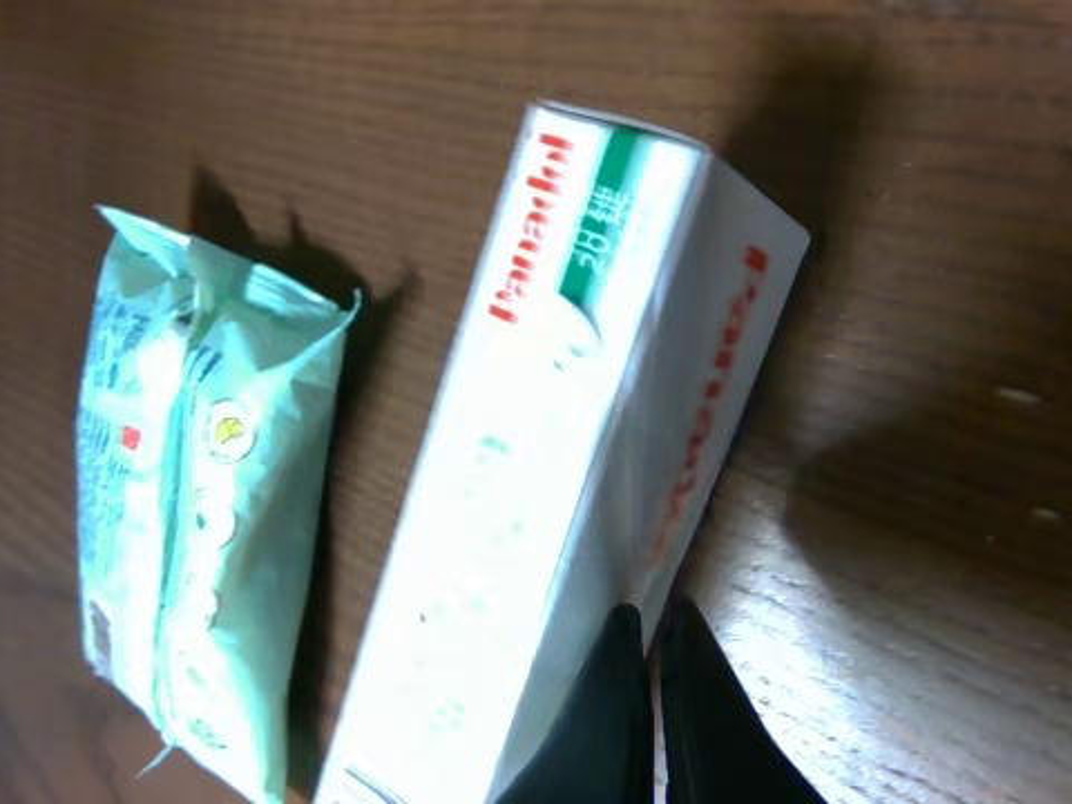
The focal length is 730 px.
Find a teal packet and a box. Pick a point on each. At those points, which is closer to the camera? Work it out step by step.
Teal packet: at (219, 338), depth ≈ 15.0 cm
Box: at (639, 257), depth ≈ 7.4 cm
Depths: 7.4 < 15.0
Closer to the camera: box
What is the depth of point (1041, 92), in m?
0.105
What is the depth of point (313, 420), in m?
0.152
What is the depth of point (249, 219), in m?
0.181
